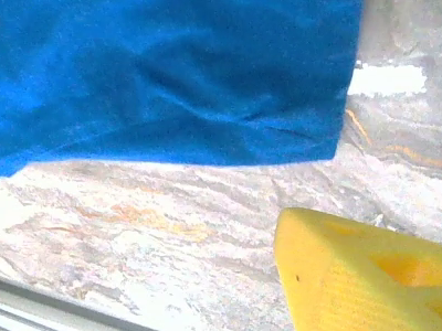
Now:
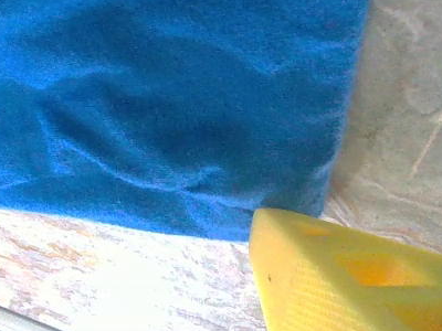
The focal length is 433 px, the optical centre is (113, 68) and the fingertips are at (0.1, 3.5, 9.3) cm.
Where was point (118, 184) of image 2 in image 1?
[192, 124]
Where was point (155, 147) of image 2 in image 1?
[226, 85]
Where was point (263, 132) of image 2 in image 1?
[301, 68]
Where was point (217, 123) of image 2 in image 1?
[268, 64]
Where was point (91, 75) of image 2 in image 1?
[181, 36]
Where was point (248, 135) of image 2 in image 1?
[291, 74]
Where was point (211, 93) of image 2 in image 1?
[265, 43]
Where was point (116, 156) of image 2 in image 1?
[196, 96]
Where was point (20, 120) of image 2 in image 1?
[117, 79]
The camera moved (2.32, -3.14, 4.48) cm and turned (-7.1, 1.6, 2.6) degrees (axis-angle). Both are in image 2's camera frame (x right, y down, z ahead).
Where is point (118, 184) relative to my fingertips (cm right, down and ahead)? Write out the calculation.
Same point in image 1: (192, 124)
Lens distortion: small
Without the rotation = (192, 124) rotated by (7.1, -1.6, -2.6) degrees = (180, 67)
Shift in y = 67 − 184 = -117 px
Pixels from centre = 67 − 68 = -1 px
Depth = (focal length × move down − pixels from centre × move ahead) ÷ shift = (433 × (-3.14) − (-1) × 4.48) ÷ (-117) = (-1359.62 − (-4.48)) ÷ (-117) = -1355.14 ÷ (-117) = 11.6 cm
Right of the camera = (x − centre x) × depth ÷ focal length = (118 − 113) × 11.6 ÷ 433 = 0.1 cm
Down from the camera = (y − centre y) × depth ÷ focal length = (184 − 68) × 11.6 ÷ 433 = 3.1 cm
Offset = (right, down, depth) − fingertips = (0.1, 3.1, 11.6) − (0.1, 3.5, 9.3) = (0.0, -0.4, 2.3) cm
If I closed now, would that point be between the fingertips? no
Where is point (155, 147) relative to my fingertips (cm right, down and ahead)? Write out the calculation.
Same point in image 1: (226, 85)
Lens distortion: small
Without the rotation = (226, 85) rotated by (7.1, -1.6, -2.6) degrees = (213, 26)
Shift in y = 26 − 147 = -121 px
Pixels from centre = 26 − 68 = -42 px
Depth = (focal length × move down − pixels from centre × move ahead) ÷ shift = (433 × (-3.14) − (-42) × 4.48) ÷ (-121) = (-1359.62 − (-188.16)) ÷ (-121) = -1171.46 ÷ (-121) = 9.7 cm
Right of the camera = (x − centre x) × depth ÷ focal length = (155 − 113) × 9.7 ÷ 433 = 0.9 cm
Down from the camera = (y − centre y) × depth ÷ focal length = (147 − 68) × 9.7 ÷ 433 = 1.8 cm
Offset = (right, down, depth) − fingertips = (0.9, 1.8, 9.7) − (0.1, 3.5, 9.3) = (0.8, -1.7, 0.4) cm
If I closed now, would that point be between the fingertips? maybe
